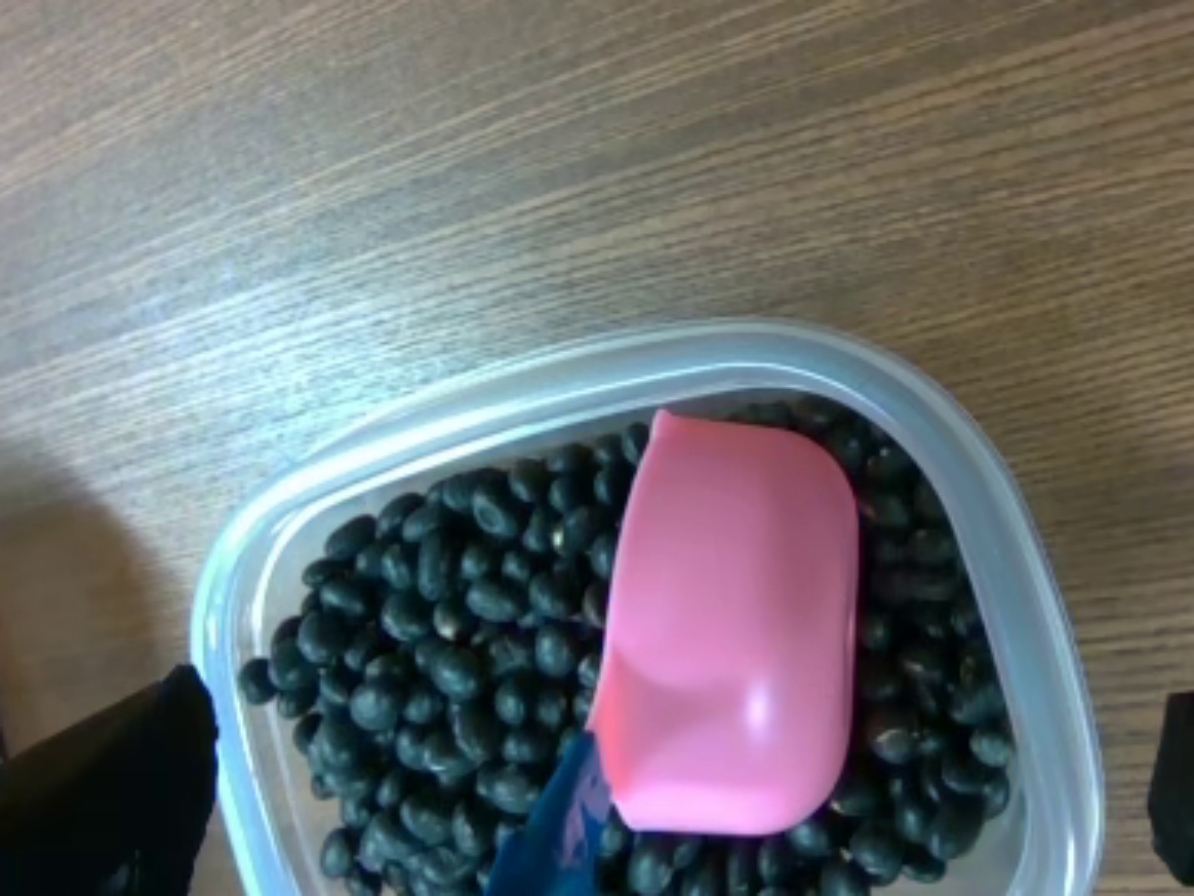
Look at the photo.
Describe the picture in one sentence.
A clear plastic container of black beans sits on a wood-grain surface, with a pink scoop with a blue handle resting on the beans.

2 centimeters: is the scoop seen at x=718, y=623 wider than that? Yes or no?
yes

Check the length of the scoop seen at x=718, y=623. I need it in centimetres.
6.7

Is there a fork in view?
No, no fork.

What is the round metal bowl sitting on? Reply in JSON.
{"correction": "the container is clear plastic, not a round metal bowl", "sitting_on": "a wood-grain surface"}

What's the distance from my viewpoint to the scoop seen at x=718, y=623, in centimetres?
15.8

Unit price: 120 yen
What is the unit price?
120 yen

